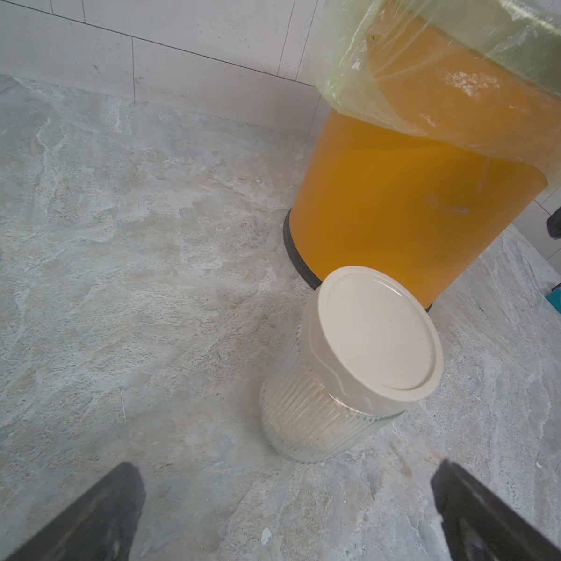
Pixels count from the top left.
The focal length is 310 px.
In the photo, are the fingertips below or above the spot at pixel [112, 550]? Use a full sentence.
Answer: In the photo, the fingertips are above the spot at pixel [112, 550].
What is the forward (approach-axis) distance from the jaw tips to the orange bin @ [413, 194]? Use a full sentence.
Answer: Measured along the approach axis, the fingertips are short of the orange bin @ [413, 194] by 22.3 centimetres.
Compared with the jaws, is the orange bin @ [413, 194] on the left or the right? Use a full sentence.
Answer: Compared with the jaws, the orange bin @ [413, 194] is off to the right.
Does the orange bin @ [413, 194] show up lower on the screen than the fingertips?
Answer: No.
